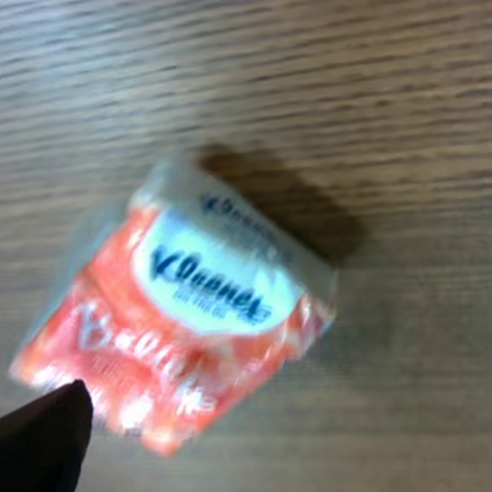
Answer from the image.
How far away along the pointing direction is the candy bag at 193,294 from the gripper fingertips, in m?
0.014 m
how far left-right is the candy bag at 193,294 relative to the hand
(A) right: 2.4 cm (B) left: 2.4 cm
(B)
